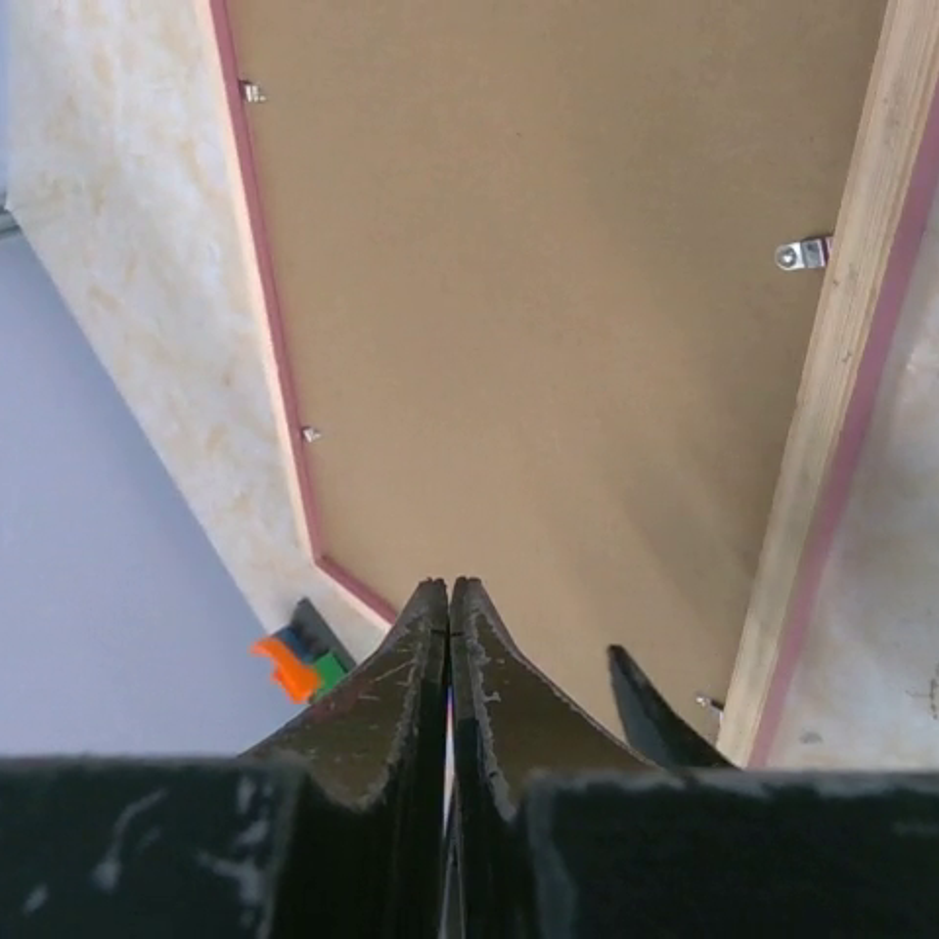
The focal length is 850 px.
Suppose you drive the end effector forward by 200 mm. Would you still come up short of the small metal clip @ x=799, y=255?
A) Yes B) No
B)
Could you work out how far sideways the hand needs to shift to line up with the small metal clip @ x=799, y=255?
A) 100 mm right B) 100 mm left
A)
